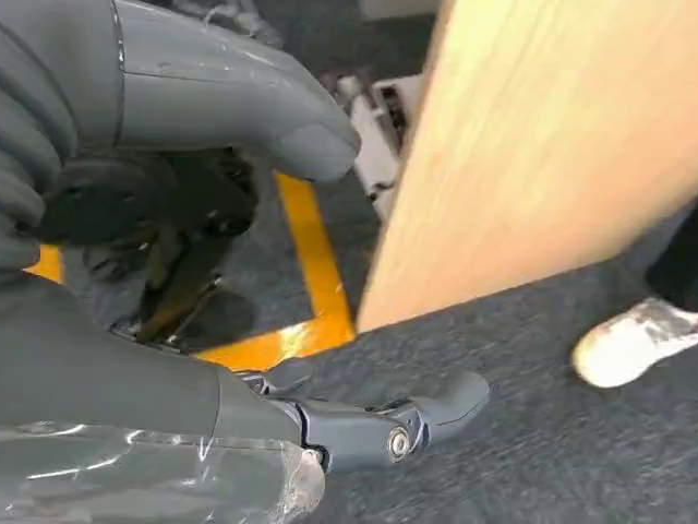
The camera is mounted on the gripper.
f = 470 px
**Question:** Under 300 millimetres from the camera, point [635, 81]?
**Answer:** nope

**Question:** Need depth of point [658, 417] from the camera. I need it in mm. Number only.
**Answer:** 849

**Question:** Of point [376, 388] and point [165, 255], which lies nearer to the camera?
**Answer:** point [165, 255]

**Question:** Point [409, 209] is how far from point [658, 417] (mm)? Number only.
**Answer:** 700

**Question:** Is point [575, 349] nearer to the point the photo was taken from than point [506, 130]?
**Answer:** nope

**Question:** Give me the range from the camera to point [409, 209]. I need it in mm. Number only.
**Answer:** 515

**Question:** What's the straight distance from point [575, 349] over to point [506, 130] (mm)? Number only.
**Answer:** 596

